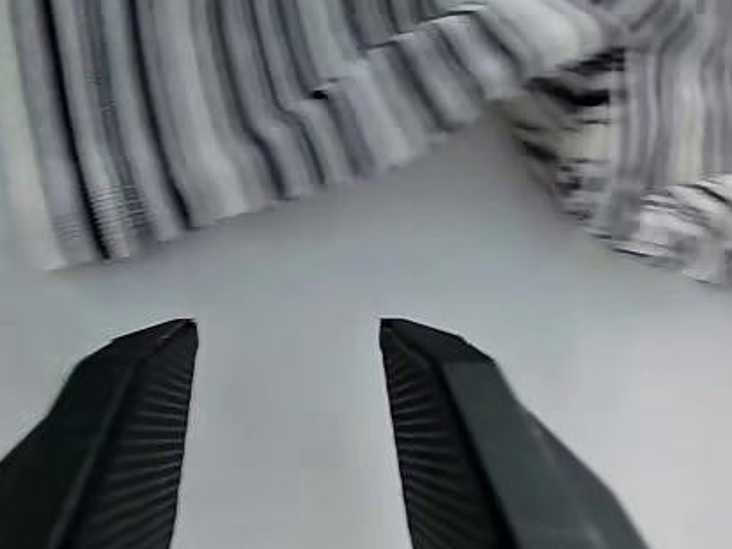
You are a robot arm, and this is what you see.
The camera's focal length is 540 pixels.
Query: Please tell me the depth of the surface at (158, 238) as seen from the camera. Use cm.
Result: The surface at (158, 238) sits 12.2 cm from the camera.
Query: From the camera's point of view, how much farther is the surface at (596, 177) than the surface at (20, 211), in cm?
Result: From the camera, the surface at (596, 177) is more distant than the surface at (20, 211) by 5.7 cm.
Query: Answer this for the image: the surface at (605, 224) closer to the camera than the surface at (160, 470)? Write 1 for yes and 0 for no.
Result: 0
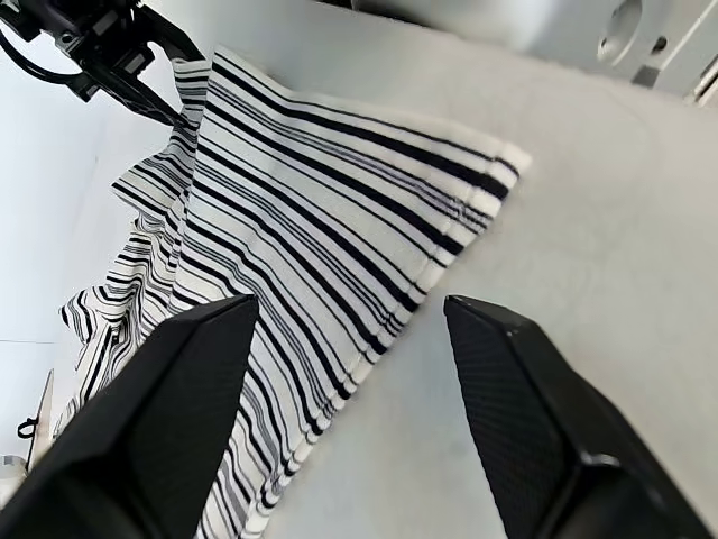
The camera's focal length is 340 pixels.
Query: Please tell me the depth of the surface at (652, 170) as seen from the camera. Use cm.
Result: The surface at (652, 170) sits 8.3 cm from the camera.
Query: Answer this for the image: the surface at (507, 156) closer to the camera than the surface at (281, 420)? Write 1 for yes and 0 for no.
Result: 1
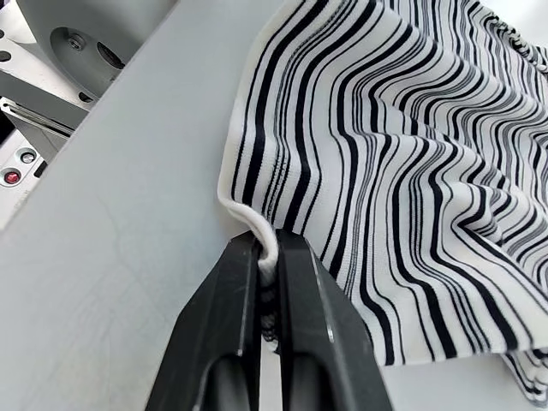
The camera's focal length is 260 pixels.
Query: Please tell me the depth of the surface at (74, 348) as seen from the camera. Use cm.
Result: The surface at (74, 348) sits 8.3 cm from the camera.
